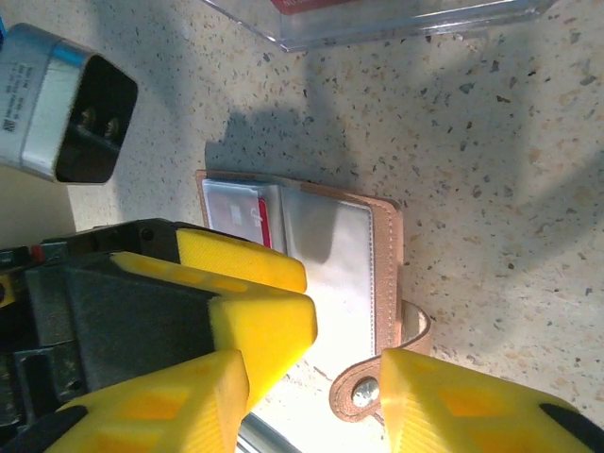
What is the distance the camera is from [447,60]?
119 mm

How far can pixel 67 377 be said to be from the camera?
0.309 ft

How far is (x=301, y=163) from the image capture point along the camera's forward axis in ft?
0.590

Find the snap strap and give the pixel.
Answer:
(365, 386)

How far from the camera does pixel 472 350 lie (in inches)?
5.68

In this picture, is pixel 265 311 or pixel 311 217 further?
pixel 311 217

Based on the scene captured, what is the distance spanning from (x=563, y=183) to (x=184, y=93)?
0.212 meters

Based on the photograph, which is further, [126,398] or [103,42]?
[103,42]

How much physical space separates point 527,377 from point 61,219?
0.187 metres

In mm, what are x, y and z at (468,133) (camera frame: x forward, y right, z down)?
(122, 55, -32)

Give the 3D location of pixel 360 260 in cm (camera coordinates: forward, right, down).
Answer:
(16.3, 2.5, 1.3)

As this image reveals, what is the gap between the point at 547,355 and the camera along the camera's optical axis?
0.125 metres

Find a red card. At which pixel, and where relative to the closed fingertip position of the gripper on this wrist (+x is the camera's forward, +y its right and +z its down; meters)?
(264,216), offset (0.095, -0.021, -0.042)

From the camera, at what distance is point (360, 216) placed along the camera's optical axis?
15.6cm

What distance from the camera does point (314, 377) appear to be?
0.225 metres

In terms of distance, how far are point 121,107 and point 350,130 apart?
3.52 inches

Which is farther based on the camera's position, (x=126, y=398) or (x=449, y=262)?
(x=449, y=262)

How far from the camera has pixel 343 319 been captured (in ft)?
0.601

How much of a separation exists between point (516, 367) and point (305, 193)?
11.1 centimetres
